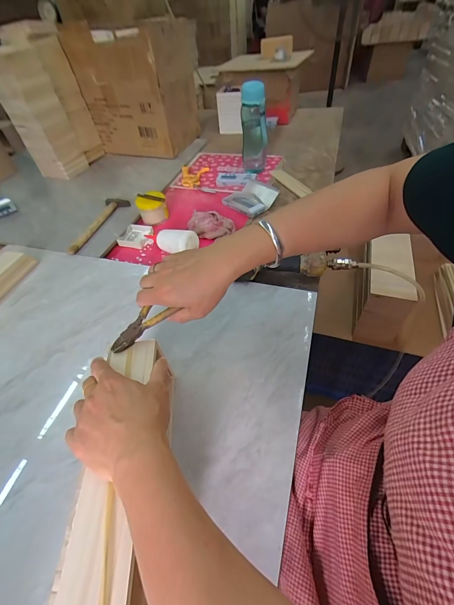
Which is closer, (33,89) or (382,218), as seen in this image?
(382,218)

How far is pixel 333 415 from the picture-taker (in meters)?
0.447

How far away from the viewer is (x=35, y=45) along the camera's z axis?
79.4cm

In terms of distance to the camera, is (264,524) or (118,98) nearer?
(264,524)

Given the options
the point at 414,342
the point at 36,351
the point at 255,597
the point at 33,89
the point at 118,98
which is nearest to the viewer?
the point at 255,597

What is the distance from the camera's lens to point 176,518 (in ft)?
0.631

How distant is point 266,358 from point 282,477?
16.6 centimetres

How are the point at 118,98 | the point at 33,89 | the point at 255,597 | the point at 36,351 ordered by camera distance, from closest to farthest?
the point at 255,597
the point at 36,351
the point at 33,89
the point at 118,98

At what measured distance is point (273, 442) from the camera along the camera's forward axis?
0.366 metres

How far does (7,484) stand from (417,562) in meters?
0.445

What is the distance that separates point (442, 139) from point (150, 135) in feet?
5.987

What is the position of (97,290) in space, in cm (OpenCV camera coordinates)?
(-27.3, -2.5, 58.2)

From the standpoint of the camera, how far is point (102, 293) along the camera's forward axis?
57.5cm

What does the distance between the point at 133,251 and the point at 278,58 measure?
3.488 ft

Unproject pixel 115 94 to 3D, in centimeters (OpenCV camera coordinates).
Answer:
(-37.4, -69.6, 92.5)

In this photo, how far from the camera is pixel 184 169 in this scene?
961mm

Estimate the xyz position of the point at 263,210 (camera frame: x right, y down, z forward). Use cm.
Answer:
(10.2, -25.3, 76.1)

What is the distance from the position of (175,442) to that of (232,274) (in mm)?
241

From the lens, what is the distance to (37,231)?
2.502 feet

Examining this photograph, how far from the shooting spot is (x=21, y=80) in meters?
0.783

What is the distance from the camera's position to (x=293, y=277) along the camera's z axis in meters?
0.571

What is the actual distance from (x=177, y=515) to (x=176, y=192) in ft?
2.916

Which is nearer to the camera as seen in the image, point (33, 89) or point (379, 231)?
point (379, 231)
